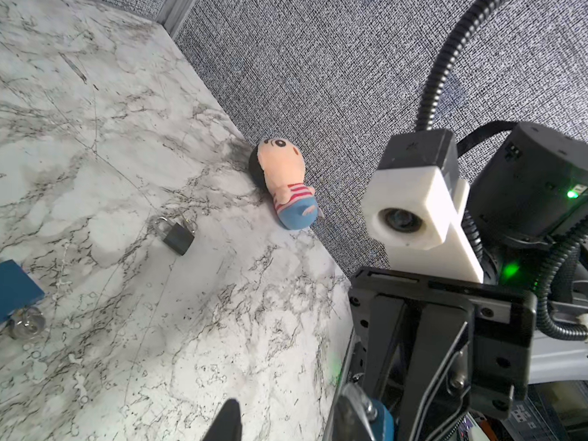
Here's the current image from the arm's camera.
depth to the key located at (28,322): 21 cm
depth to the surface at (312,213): 56 cm
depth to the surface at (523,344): 15 cm
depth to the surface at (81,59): 41 cm
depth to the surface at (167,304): 31 cm
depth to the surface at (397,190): 13 cm
